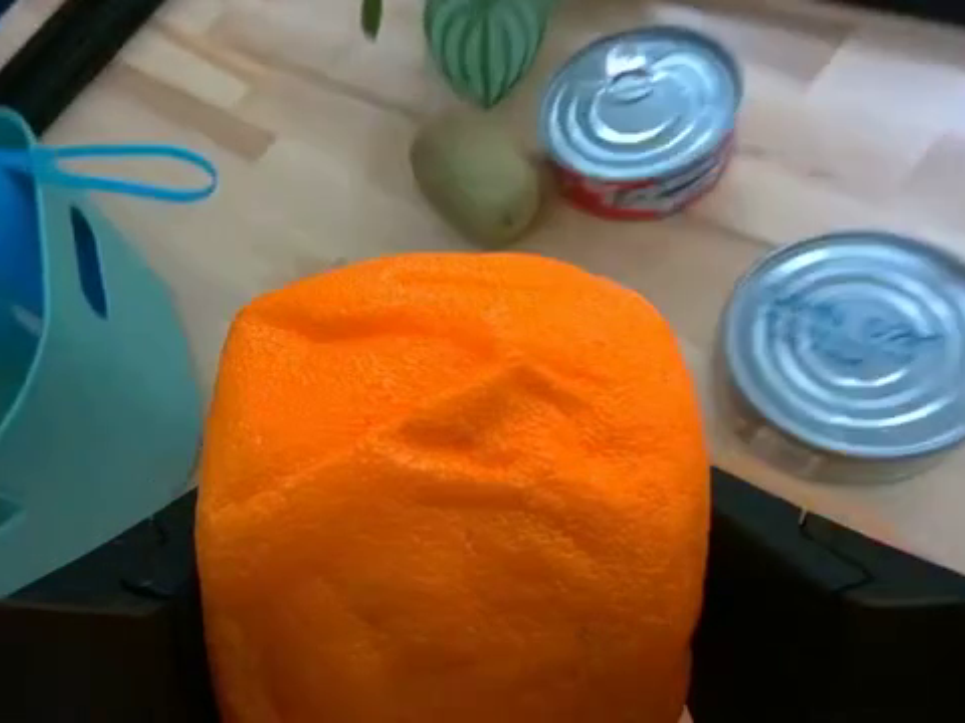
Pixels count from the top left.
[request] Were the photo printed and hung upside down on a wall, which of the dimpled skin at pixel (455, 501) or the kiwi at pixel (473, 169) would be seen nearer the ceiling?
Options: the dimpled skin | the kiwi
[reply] the dimpled skin
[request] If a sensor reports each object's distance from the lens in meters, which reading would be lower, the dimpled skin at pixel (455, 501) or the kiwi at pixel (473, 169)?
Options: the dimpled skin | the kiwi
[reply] the dimpled skin
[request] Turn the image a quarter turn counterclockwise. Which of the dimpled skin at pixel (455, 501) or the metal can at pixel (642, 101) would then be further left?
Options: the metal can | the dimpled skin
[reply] the metal can
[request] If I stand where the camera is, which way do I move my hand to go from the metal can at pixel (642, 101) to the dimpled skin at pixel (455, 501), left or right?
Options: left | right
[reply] left
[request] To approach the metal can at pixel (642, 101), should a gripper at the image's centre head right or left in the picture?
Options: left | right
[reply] right
